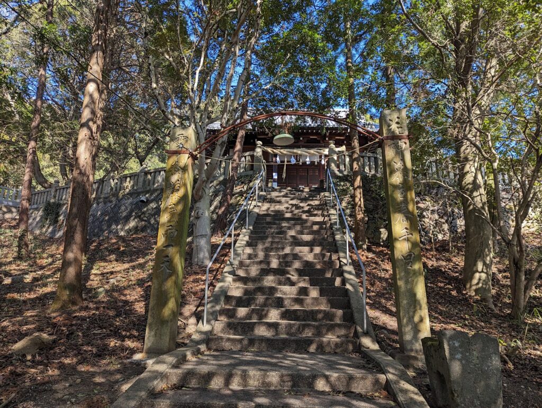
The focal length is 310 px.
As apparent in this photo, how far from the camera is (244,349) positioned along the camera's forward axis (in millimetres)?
4586

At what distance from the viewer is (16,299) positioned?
6.49 meters

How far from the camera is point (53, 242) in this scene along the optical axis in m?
13.0

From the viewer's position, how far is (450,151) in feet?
27.5

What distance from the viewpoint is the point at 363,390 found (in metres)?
3.51

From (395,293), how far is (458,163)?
4.56m

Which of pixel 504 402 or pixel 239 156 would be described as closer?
pixel 504 402

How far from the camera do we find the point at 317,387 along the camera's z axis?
11.6ft

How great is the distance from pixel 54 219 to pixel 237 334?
14.6 meters

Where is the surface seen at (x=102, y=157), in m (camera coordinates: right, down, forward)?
(-10.81, -2.95, 19.95)

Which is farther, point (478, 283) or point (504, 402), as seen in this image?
point (478, 283)

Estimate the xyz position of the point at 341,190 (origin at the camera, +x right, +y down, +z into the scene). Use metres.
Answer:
(2.63, -0.51, 11.56)

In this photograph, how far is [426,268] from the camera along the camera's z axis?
858cm

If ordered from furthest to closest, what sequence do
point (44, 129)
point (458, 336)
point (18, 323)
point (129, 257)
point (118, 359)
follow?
point (44, 129) → point (129, 257) → point (18, 323) → point (118, 359) → point (458, 336)

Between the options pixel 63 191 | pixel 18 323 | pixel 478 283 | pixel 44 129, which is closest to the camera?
pixel 18 323

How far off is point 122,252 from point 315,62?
28.2ft

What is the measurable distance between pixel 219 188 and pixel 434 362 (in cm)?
1110

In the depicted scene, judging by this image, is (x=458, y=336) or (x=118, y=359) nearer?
(x=458, y=336)

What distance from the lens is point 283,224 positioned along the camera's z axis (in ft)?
29.0

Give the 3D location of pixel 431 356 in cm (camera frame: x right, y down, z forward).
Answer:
(168, 160, 325)

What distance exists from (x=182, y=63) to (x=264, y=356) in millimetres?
7496

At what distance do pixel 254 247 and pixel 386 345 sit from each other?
3563 mm

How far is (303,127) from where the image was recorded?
1492 cm
